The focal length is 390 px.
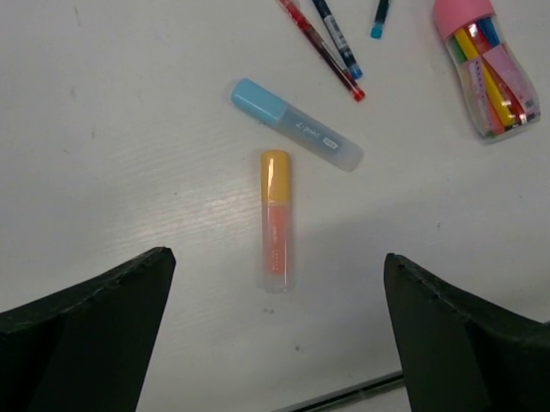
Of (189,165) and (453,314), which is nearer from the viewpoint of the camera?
(453,314)

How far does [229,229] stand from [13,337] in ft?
0.874

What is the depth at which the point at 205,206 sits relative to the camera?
33.5 cm

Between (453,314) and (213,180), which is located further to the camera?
(213,180)

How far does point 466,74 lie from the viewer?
0.307 m

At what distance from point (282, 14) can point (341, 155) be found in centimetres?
13.5

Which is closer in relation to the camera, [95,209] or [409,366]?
[409,366]

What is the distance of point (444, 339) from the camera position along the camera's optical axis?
8.8 cm

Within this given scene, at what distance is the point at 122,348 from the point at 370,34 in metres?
0.325

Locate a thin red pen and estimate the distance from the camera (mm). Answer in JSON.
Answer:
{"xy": [322, 48], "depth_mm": 333}

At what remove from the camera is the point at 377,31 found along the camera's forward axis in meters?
0.337

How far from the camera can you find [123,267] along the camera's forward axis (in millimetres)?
121

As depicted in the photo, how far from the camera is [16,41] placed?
342mm

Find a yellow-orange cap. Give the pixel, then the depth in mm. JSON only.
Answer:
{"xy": [276, 177], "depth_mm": 319}

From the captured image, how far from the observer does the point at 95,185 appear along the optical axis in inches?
13.24

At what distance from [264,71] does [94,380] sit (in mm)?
294

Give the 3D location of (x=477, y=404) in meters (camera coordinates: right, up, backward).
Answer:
(0.039, -0.038, -0.072)

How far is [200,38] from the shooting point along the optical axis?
0.342 meters

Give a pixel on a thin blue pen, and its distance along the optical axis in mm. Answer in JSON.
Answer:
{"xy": [327, 21], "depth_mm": 335}

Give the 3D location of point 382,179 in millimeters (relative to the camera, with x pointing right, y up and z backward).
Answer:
(93, 23, -335)
